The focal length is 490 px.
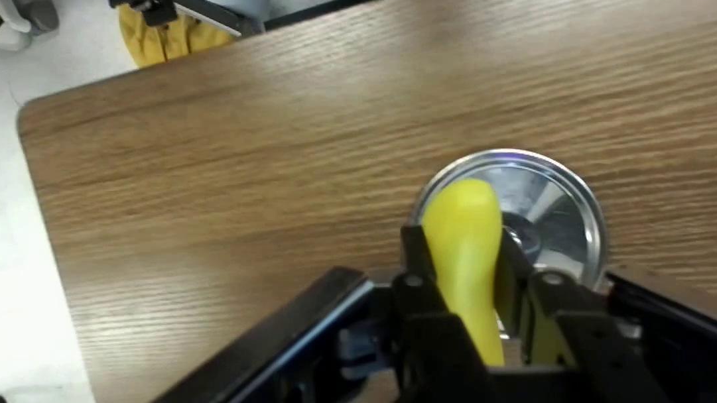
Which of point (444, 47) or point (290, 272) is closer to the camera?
point (444, 47)

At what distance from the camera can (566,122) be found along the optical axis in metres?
0.23

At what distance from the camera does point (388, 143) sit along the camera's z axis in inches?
10.14

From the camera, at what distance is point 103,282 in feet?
1.06

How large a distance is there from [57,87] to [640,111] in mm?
1217

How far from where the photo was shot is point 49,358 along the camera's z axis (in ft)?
4.29

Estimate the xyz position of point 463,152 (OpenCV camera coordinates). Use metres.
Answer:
(0.054, -0.025, 0.247)

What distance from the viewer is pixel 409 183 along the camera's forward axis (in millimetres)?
258

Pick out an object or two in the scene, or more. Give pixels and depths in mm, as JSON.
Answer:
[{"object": "banana", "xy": [464, 233], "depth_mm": 154}]

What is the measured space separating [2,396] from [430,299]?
1.68 m

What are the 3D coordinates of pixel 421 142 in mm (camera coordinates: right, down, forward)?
(33, -31, 253)

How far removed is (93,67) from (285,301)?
40.09 inches

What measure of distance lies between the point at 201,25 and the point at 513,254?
33.13 inches

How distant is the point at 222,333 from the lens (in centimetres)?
30.3

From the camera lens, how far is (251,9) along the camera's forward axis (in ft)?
2.97

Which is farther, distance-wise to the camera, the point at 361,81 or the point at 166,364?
the point at 166,364

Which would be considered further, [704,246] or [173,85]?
[173,85]

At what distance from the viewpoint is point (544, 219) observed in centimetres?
23.9
